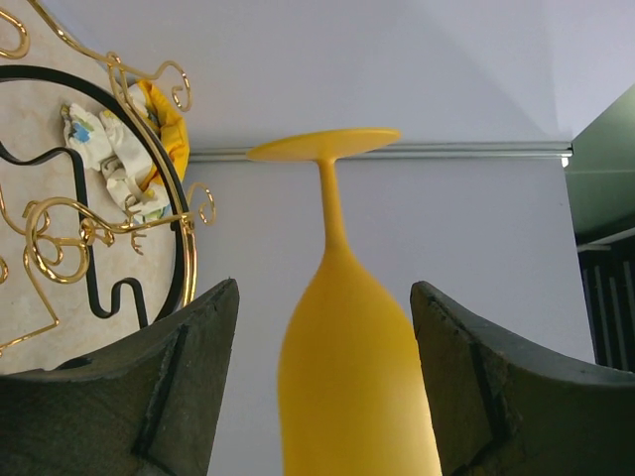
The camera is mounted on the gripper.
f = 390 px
Taking depth into account, the surface at (433, 206) and the surface at (349, 188) are 21 centimeters apart.
The surface at (541, 285) has a depth from the camera of 90 centimeters.
Of the surface at (360, 362) and the surface at (433, 206), the camera is farther from the surface at (433, 206).
The distance from the camera to the surface at (268, 63) comes out to 68 centimeters.
The distance of the surface at (81, 134) from the surface at (268, 63) is about 32 centimeters.
The surface at (77, 312) sits 59 centimeters from the camera.
Between the surface at (81, 134) and the surface at (349, 188), the one that comes first in depth is the surface at (81, 134).
